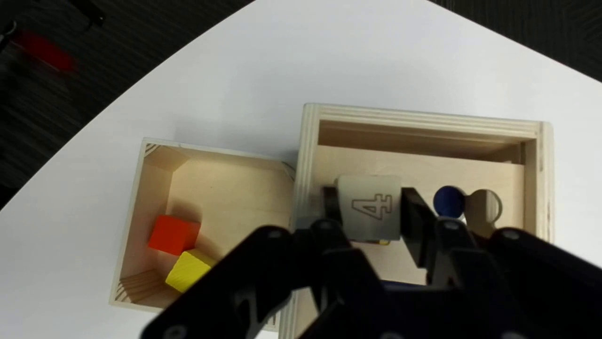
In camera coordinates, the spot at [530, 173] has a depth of 19.8 cm.
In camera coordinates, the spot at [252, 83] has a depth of 35.5 cm.
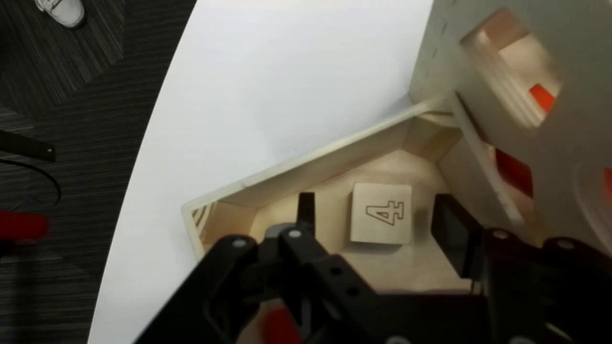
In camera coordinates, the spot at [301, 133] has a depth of 23.0 cm.
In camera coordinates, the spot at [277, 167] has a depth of 16.3 cm.
